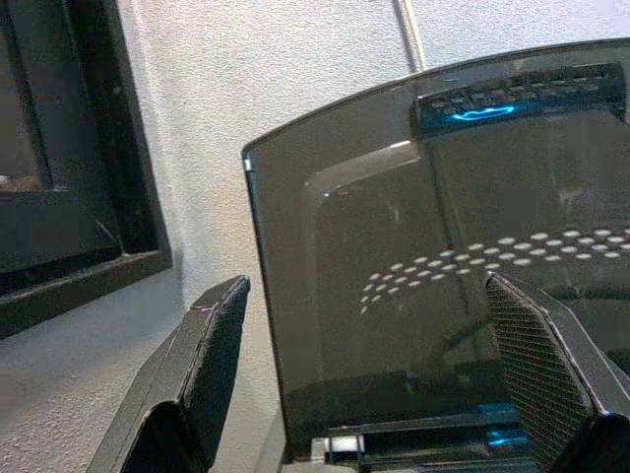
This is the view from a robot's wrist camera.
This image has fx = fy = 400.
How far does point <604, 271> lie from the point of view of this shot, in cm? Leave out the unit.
32.5
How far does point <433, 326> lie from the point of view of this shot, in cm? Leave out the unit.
35.0
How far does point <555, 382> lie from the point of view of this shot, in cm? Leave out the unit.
7.7
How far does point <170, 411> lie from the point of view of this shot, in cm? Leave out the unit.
6.9
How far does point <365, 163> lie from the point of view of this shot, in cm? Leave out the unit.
33.5
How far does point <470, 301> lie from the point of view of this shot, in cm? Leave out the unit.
34.3
